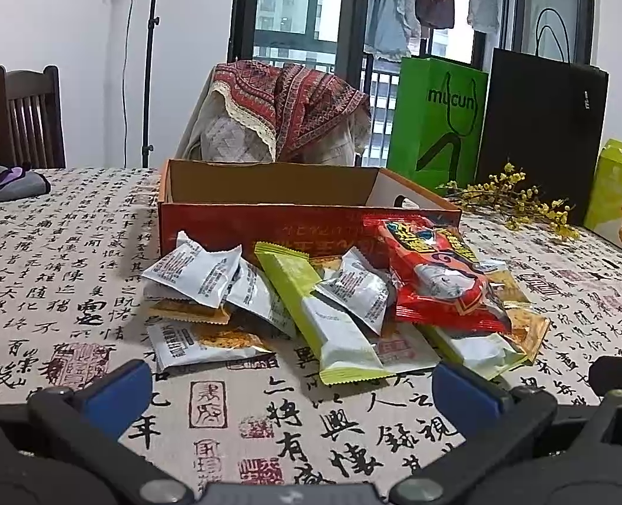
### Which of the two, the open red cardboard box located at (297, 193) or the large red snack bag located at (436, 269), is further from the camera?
The open red cardboard box.

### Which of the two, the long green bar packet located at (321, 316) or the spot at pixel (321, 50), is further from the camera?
The spot at pixel (321, 50).

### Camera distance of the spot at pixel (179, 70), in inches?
70.9 inches.

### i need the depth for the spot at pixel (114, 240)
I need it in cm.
47.4 centimeters.

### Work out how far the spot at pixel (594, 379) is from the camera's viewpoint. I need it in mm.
169 millimeters.

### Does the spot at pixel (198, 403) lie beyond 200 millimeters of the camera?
Yep.

